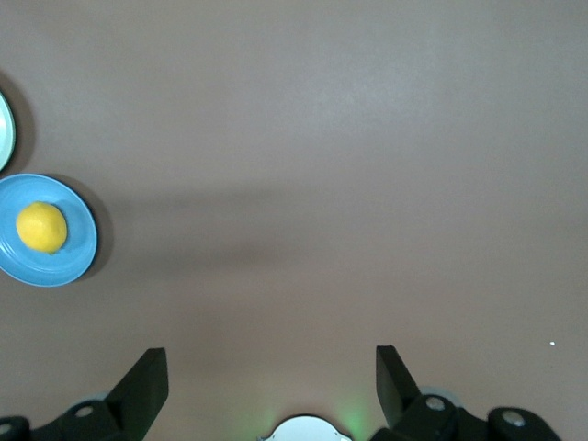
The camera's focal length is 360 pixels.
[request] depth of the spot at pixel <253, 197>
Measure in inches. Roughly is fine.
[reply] 24 in.
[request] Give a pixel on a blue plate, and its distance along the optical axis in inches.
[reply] <78, 253>, 24 in
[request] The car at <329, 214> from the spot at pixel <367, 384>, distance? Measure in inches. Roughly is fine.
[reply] No car in view, so I can't say.
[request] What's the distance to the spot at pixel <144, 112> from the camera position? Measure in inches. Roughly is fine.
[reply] 22 in.
